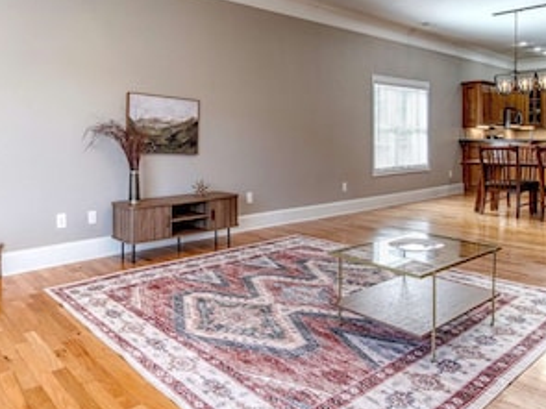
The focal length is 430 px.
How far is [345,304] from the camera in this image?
2718 millimetres

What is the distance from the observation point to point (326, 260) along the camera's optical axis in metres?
4.04

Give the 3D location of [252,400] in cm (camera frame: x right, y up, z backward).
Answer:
(-12, -79, -193)

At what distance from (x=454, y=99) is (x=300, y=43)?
14.6 feet

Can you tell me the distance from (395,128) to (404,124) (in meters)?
0.31

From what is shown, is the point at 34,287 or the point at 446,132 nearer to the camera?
the point at 34,287

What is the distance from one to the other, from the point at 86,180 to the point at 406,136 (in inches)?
227

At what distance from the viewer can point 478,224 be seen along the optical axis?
615cm

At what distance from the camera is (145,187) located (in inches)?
157

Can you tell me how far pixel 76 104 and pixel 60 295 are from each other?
160cm

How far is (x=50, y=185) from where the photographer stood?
3.27m

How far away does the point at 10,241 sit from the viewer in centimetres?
307

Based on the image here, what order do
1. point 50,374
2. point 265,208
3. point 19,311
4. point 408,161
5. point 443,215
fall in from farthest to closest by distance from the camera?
point 408,161 → point 443,215 → point 265,208 → point 19,311 → point 50,374

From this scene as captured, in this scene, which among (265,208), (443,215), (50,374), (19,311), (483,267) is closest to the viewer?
(50,374)

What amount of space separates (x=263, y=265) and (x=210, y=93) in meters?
1.90

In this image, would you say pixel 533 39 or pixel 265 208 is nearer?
pixel 265 208

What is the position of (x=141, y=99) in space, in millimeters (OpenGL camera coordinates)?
(-1246, 993, -3794)

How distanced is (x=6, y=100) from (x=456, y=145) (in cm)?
825

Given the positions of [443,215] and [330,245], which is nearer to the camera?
[330,245]

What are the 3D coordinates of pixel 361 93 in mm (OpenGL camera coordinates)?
(1156, 1650, -6645)

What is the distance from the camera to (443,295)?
302 cm

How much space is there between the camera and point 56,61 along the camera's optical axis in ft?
10.3

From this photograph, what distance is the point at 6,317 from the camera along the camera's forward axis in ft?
7.80
